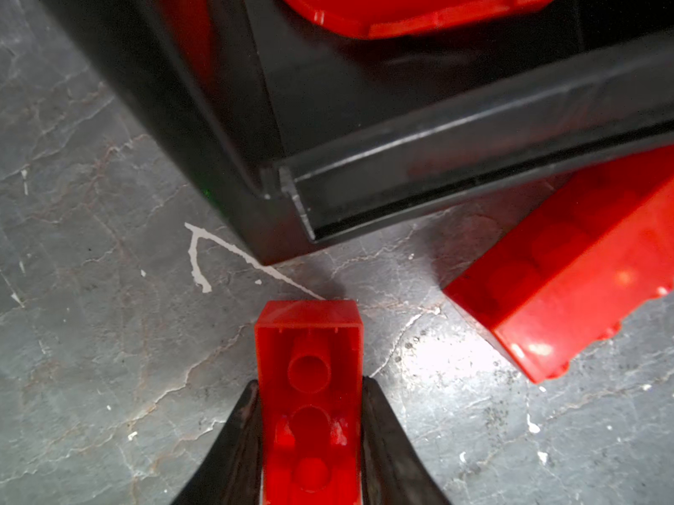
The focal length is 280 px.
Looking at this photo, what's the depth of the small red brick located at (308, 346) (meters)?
around 0.078 meters
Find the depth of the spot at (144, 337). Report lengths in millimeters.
around 106 millimeters
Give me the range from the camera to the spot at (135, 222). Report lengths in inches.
around 3.9 inches
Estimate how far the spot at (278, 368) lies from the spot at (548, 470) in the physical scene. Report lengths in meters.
around 0.116 meters
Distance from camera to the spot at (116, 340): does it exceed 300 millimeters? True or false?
false
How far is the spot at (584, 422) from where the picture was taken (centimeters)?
around 11.7 centimeters
